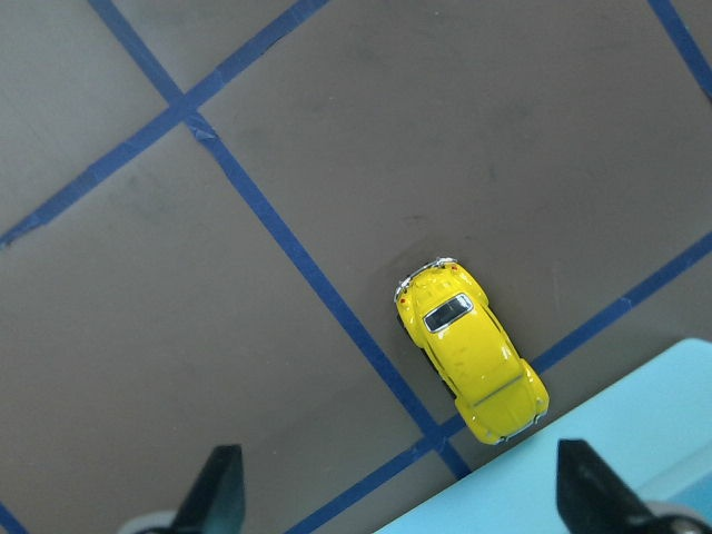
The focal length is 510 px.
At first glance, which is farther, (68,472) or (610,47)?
(68,472)

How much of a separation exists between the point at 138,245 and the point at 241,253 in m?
0.058

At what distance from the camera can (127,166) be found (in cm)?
28.4

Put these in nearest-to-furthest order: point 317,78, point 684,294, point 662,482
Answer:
point 662,482 → point 317,78 → point 684,294

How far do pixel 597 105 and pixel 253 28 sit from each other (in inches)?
7.60

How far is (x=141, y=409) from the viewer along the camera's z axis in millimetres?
304

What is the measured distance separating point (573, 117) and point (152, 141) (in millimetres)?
233

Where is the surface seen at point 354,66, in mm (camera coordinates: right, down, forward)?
(-5, -107, 279)

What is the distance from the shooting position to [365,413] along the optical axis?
0.309 m

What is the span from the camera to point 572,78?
28.2 cm

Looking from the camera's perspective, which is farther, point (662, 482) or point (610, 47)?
point (610, 47)

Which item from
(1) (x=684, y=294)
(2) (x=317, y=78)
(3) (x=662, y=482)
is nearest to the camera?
(3) (x=662, y=482)

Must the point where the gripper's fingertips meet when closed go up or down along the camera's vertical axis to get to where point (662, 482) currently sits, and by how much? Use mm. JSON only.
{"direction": "down", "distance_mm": 33}

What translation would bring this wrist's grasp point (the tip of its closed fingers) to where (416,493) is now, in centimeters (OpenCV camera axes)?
(2.2, 8.2, 15.8)

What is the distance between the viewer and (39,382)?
0.982ft

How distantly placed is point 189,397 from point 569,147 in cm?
26.2

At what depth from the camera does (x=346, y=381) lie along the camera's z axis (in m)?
0.305

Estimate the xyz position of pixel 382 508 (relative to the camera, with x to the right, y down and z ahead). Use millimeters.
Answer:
(12, 152, 318)

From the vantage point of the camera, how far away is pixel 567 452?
13.9 centimetres

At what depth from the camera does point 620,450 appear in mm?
255

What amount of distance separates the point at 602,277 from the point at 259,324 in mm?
201

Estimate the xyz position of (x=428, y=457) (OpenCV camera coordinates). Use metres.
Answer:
(0.040, 0.119, 0.314)

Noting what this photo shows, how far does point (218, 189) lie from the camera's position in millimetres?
287

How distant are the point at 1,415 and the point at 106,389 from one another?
6.4cm

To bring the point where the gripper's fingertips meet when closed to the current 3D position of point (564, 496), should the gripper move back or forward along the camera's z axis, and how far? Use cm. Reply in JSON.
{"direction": "back", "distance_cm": 1.9}

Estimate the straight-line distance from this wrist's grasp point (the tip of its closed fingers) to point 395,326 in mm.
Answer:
144

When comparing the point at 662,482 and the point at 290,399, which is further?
the point at 290,399
